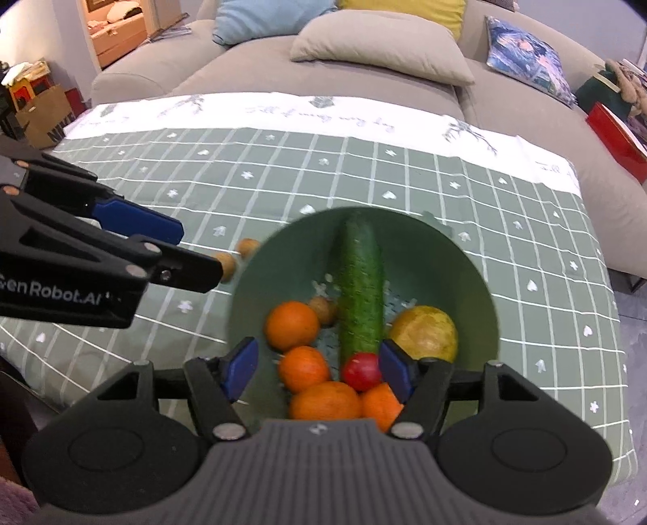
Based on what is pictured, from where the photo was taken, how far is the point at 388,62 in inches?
22.17

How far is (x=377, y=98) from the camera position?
531 millimetres

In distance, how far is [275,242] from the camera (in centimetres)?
23.4

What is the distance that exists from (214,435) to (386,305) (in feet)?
0.769

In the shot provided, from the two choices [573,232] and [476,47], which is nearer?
[573,232]

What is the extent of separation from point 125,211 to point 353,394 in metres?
0.178

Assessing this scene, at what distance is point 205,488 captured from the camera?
3.7 centimetres

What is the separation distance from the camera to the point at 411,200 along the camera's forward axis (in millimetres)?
367

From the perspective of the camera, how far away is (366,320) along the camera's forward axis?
225mm

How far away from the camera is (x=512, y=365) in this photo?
0.828ft

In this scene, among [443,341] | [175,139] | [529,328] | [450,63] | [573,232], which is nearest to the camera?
[443,341]

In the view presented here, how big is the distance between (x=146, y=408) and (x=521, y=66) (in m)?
1.119

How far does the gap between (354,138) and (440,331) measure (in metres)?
0.344

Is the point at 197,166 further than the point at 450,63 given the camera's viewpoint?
No

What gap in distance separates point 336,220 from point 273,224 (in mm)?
114

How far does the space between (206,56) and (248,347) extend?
39.65 inches

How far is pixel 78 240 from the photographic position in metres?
0.068

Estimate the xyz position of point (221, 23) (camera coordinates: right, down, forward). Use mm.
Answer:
(-343, -872, 746)

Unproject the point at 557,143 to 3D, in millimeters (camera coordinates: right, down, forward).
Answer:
(560, -305, 501)

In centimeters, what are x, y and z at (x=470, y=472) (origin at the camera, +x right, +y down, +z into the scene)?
(2.7, 3.6, 4.0)

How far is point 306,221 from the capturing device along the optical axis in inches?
9.60

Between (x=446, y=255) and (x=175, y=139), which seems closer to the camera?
(x=446, y=255)

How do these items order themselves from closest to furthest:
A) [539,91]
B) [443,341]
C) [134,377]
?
1. [134,377]
2. [443,341]
3. [539,91]
